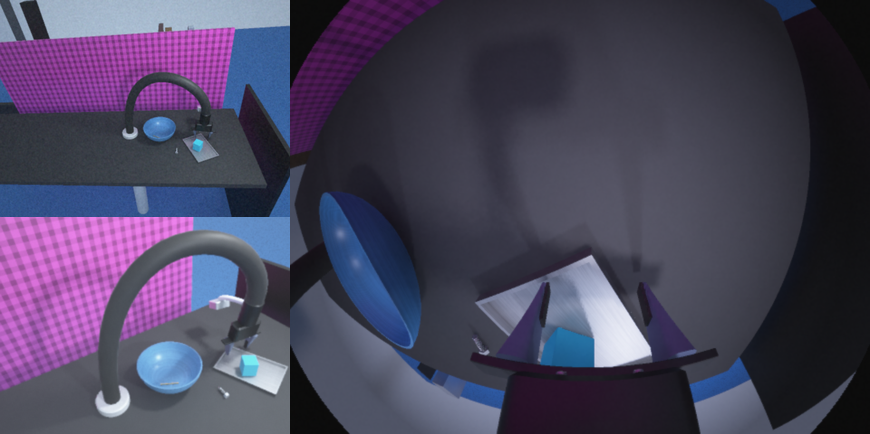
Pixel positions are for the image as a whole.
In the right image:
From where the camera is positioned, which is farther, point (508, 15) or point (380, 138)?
point (380, 138)

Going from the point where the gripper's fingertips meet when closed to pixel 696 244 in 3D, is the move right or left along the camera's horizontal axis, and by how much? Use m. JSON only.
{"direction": "right", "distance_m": 0.076}

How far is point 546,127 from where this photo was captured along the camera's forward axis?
0.11m

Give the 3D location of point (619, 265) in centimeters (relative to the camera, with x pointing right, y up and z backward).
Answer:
(2.8, -3.5, -13.6)

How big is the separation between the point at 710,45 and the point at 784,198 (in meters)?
0.14

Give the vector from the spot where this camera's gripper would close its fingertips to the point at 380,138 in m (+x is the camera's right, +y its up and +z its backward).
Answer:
(-0.202, 0.126, 0.024)

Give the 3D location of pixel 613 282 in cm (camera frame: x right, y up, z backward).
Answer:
(2.6, -4.9, -14.1)

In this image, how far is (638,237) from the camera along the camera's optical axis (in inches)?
5.04

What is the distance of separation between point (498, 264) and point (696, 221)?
150mm

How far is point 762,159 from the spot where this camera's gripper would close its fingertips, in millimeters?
166

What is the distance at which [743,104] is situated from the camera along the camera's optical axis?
0.09m

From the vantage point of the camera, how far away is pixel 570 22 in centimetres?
8.2

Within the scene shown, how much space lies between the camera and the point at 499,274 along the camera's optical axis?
0.14m

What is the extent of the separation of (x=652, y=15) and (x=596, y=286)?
20.1cm

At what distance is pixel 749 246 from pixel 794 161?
9.5 cm

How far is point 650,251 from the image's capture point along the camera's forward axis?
0.13 meters

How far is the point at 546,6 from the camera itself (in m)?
0.08

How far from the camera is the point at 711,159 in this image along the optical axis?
0.11 m

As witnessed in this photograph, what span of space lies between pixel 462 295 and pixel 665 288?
0.18m

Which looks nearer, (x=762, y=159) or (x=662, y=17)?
(x=662, y=17)

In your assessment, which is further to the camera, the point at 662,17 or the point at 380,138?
the point at 380,138

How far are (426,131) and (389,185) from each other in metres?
0.08

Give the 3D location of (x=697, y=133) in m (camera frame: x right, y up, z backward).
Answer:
(0.075, 0.054, -0.103)

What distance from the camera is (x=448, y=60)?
0.294ft
